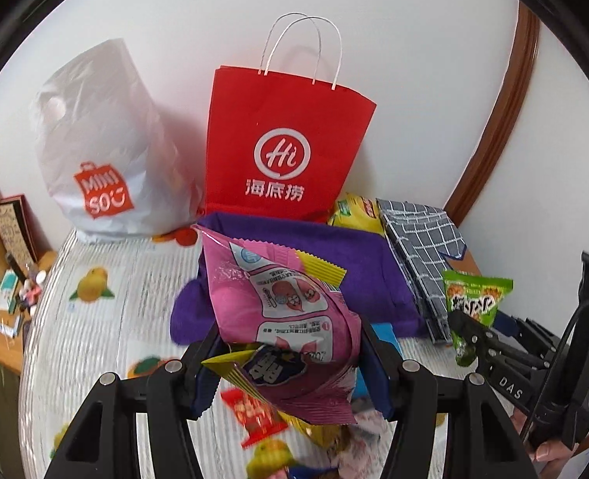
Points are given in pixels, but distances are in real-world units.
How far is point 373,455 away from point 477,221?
68.4cm

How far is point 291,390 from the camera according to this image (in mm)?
83

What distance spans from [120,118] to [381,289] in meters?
0.468

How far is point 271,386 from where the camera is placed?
81 mm

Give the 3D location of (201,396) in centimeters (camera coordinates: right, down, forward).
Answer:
(-3.0, 5.0, 6.1)

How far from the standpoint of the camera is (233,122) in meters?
0.296

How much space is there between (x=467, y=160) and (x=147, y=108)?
77.7cm

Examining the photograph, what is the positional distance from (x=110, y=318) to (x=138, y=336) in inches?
2.13

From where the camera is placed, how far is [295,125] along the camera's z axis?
313 mm

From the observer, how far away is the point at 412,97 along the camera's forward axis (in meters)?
0.414

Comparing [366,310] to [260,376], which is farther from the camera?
[366,310]

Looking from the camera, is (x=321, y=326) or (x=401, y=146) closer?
(x=321, y=326)

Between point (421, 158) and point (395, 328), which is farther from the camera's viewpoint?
point (421, 158)

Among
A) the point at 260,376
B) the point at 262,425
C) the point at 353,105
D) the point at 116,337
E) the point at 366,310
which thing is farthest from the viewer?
the point at 366,310

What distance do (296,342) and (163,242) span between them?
359mm

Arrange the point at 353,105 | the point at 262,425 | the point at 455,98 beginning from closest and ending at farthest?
1. the point at 262,425
2. the point at 353,105
3. the point at 455,98

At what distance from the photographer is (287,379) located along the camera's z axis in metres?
0.082

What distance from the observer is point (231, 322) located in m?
0.082

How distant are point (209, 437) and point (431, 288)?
1.332 feet

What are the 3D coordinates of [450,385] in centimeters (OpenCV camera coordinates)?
(5.5, 4.9, 5.8)

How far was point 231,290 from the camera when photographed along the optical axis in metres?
0.088

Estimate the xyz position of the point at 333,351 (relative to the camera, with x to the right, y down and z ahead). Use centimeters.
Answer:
(1.5, 4.2, 8.2)

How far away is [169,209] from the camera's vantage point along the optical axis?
0.343 metres
